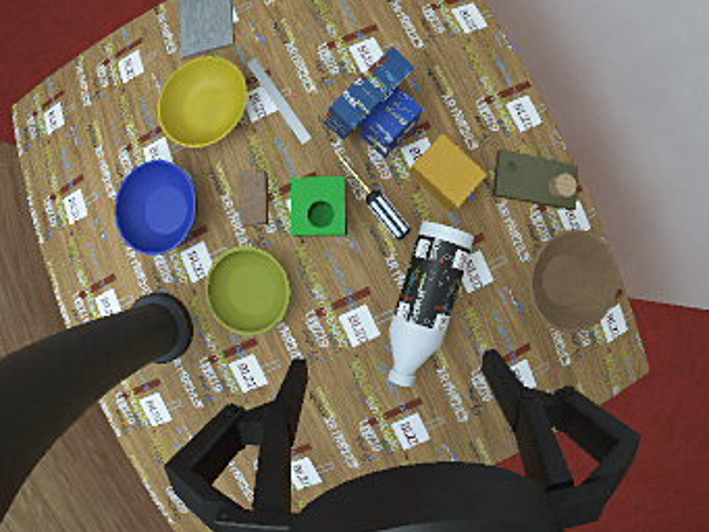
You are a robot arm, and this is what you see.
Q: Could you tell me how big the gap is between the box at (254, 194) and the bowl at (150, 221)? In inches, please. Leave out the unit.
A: 2.0
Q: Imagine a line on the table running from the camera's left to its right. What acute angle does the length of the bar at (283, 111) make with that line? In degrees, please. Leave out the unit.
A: 55
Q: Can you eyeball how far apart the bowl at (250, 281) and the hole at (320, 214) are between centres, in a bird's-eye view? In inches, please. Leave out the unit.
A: 4.9
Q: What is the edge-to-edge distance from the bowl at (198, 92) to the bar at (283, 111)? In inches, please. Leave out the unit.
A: 1.0
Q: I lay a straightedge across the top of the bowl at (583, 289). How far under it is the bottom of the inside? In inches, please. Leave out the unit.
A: 1.1
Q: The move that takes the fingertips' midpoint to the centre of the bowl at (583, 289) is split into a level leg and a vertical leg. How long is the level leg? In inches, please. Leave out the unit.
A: 9.4
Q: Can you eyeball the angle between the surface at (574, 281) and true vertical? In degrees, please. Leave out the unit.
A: 89
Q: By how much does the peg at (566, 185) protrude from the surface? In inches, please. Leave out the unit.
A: 0.8
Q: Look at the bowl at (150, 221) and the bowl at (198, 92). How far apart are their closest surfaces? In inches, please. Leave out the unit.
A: 1.0
